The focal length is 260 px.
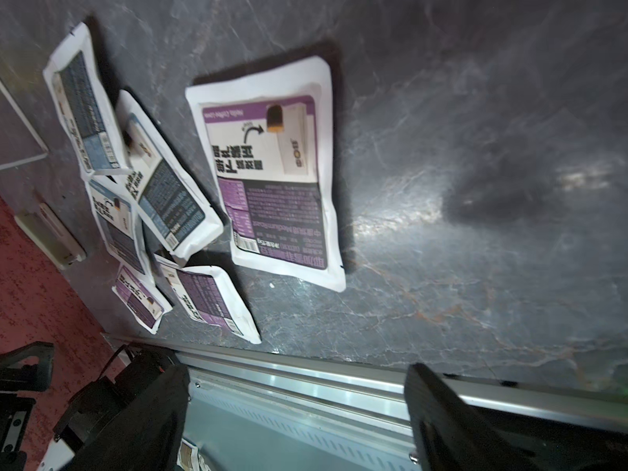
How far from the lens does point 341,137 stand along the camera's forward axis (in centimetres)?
13.6

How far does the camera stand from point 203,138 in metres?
0.17

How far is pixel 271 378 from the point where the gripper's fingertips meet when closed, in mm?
236

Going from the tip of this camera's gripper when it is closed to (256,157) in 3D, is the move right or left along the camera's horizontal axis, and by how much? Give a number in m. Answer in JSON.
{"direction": "left", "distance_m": 0.028}

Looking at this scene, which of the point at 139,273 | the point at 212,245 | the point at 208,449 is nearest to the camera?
the point at 212,245

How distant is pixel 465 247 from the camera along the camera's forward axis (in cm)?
13.5

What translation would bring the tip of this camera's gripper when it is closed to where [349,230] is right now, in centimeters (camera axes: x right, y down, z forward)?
(2.8, -5.2, 6.5)

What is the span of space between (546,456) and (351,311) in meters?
0.12

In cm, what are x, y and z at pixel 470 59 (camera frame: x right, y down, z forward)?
(5.7, -6.1, 10.1)

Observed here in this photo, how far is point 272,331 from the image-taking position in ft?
0.83

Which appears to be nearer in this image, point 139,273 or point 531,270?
point 531,270

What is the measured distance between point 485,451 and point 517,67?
0.11 metres

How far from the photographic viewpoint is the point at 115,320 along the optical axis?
0.53 meters

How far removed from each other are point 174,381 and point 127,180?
216mm

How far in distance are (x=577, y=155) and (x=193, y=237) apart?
23.8 cm

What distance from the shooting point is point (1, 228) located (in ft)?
1.81

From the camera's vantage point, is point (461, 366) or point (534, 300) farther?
point (461, 366)

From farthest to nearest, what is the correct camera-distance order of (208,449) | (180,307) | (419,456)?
(208,449) > (180,307) > (419,456)

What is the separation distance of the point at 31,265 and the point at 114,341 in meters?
0.26

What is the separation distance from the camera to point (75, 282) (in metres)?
0.55

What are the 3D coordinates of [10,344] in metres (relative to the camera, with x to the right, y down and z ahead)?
(-0.681, 0.228, 0.539)

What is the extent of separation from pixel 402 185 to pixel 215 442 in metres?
0.71

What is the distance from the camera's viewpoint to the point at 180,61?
0.511ft

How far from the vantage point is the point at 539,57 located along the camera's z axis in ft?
0.31

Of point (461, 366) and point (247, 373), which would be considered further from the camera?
point (247, 373)

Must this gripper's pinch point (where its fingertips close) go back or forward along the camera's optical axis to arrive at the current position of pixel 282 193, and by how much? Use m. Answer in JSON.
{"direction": "forward", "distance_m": 0.062}

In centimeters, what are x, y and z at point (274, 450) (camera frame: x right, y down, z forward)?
(-6.3, 30.9, 40.9)
